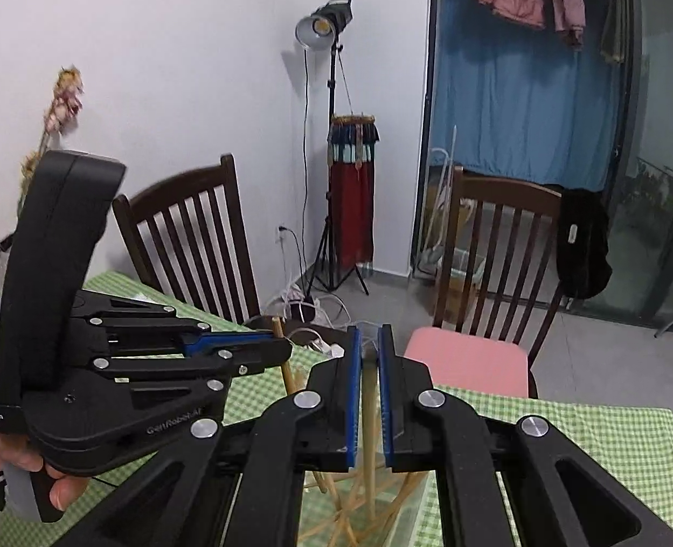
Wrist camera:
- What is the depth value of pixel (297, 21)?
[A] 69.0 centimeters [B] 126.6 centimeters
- B
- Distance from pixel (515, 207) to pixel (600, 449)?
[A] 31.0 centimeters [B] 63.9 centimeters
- B
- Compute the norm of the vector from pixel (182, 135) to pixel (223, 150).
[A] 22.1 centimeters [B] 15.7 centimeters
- A
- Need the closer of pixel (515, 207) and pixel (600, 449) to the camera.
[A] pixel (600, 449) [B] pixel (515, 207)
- A
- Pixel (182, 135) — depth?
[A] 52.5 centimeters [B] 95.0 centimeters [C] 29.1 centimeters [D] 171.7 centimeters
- B
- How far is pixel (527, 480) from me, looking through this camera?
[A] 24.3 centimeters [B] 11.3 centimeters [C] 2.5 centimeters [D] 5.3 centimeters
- D
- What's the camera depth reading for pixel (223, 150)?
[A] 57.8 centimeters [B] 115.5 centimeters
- B
